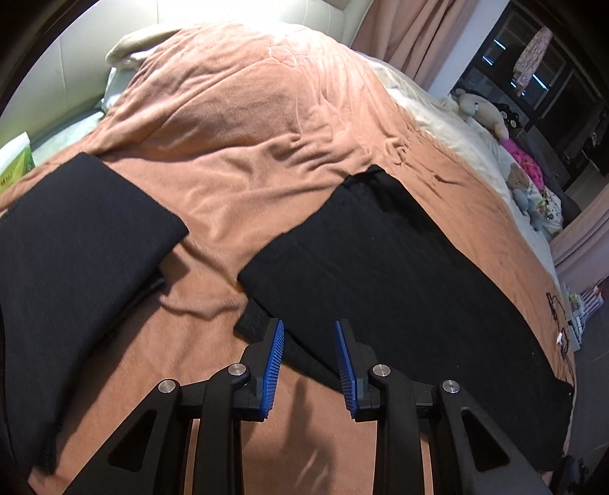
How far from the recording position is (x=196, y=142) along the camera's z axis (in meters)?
0.237

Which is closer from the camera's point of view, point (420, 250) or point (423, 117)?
point (420, 250)

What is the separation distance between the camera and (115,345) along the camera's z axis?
131 mm

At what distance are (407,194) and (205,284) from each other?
26.3cm

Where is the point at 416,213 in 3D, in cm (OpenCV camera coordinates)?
(15.5, -7.0, 29.4)

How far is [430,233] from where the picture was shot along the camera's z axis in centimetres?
30.6

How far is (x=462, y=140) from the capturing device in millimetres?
602

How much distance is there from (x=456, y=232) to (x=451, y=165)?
32.8 cm

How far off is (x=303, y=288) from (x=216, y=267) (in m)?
0.079

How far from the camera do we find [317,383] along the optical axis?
0.170 m

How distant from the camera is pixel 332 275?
225 mm

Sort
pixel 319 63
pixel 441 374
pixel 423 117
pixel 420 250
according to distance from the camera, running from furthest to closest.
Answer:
1. pixel 423 117
2. pixel 319 63
3. pixel 420 250
4. pixel 441 374

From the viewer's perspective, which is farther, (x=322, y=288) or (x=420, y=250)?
(x=420, y=250)

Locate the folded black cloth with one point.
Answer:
[69,244]

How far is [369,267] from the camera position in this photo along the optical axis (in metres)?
0.245

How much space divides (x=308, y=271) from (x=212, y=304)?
9.1cm

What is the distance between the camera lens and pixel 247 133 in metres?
0.251

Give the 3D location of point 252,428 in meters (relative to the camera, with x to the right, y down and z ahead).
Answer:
(-0.038, 0.118, 0.137)
